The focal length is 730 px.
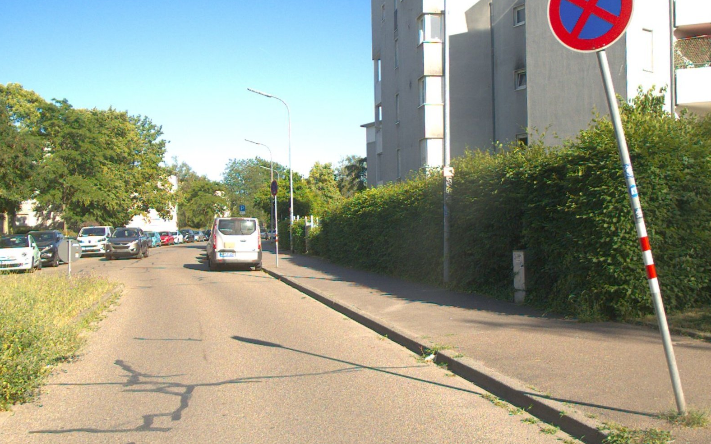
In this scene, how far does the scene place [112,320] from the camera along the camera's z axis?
12.2 metres

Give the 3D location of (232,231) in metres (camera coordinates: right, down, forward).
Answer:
(-4.62, 0.34, 27.22)

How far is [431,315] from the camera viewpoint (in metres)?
11.5

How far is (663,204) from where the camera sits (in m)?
9.45

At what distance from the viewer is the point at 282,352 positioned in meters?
9.18

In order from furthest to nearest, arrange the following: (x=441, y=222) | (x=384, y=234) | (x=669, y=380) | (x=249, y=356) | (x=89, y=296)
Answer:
1. (x=384, y=234)
2. (x=441, y=222)
3. (x=89, y=296)
4. (x=249, y=356)
5. (x=669, y=380)

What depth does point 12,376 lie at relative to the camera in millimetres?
6557

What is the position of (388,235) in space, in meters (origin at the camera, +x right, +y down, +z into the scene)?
(0.96, 0.37, 21.38)

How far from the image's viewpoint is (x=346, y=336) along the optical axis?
34.4 feet

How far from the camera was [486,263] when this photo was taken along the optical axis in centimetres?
1481

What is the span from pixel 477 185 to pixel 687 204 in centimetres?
582

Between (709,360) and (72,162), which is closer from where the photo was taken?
(709,360)

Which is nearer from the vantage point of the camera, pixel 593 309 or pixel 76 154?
pixel 593 309

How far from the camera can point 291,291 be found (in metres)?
18.0

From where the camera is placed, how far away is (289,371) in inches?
311

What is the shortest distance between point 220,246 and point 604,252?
19.0 meters

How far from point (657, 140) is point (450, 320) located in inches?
152

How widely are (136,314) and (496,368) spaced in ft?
25.8

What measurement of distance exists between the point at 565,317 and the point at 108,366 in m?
6.32

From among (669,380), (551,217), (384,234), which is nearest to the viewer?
(669,380)

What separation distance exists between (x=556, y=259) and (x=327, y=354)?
4.52 meters

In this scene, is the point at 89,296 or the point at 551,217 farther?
the point at 89,296

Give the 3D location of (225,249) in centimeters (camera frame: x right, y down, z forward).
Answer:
(-484, 95, 2708)
